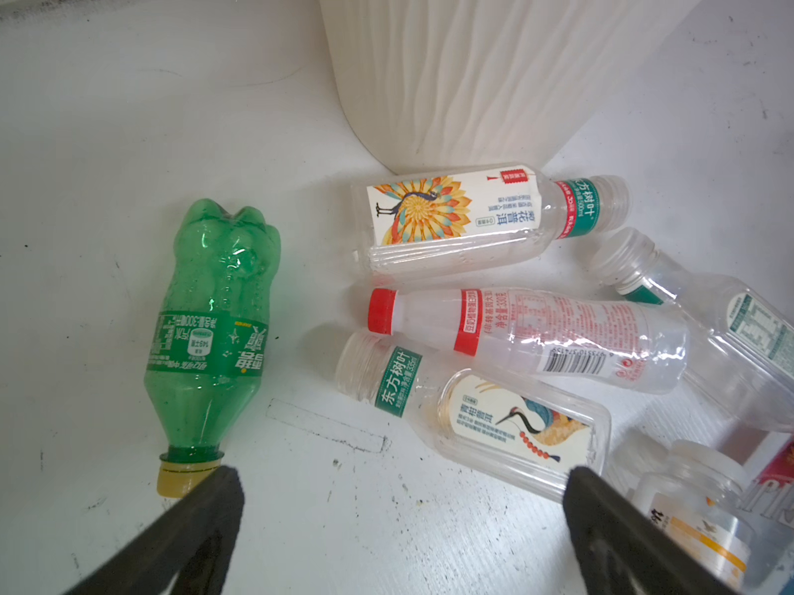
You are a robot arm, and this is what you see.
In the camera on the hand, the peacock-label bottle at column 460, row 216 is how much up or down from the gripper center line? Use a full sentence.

In end-effector coordinates, the vertical delta from the gripper's pointing axis to the peacock-label bottle at column 460, row 216 is 38 mm up.

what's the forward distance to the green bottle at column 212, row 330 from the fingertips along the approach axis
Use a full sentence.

The forward offset of the green bottle at column 212, row 330 from the gripper's fingertips along the approach axis is 97 mm.

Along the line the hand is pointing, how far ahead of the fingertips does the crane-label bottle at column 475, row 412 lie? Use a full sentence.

The crane-label bottle at column 475, row 412 lies ahead of the gripper tips, along the gripper axis, by 78 mm.

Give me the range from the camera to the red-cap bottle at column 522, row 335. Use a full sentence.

The depth of the red-cap bottle at column 522, row 335 is 206 mm.

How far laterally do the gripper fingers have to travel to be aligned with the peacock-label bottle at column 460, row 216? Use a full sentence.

Relative to the jaws, the side-to-side position of the peacock-label bottle at column 460, row 216 is 38 mm right.

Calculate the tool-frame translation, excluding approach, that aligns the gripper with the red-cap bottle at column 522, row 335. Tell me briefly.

You'd move 76 mm right and 24 mm down.

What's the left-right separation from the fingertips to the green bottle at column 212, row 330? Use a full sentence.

To be in line with the green bottle at column 212, row 330, the fingertips should slide 104 mm left.

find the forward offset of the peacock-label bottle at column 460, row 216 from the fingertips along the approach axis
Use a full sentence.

The forward distance from the fingertips along the gripper's axis to the peacock-label bottle at column 460, row 216 is 144 mm.

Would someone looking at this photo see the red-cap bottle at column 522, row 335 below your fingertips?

No.

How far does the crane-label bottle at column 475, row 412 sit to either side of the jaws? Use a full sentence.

Lining my fingers up with the crane-label bottle at column 475, row 412 takes a sideways move of 42 mm right.

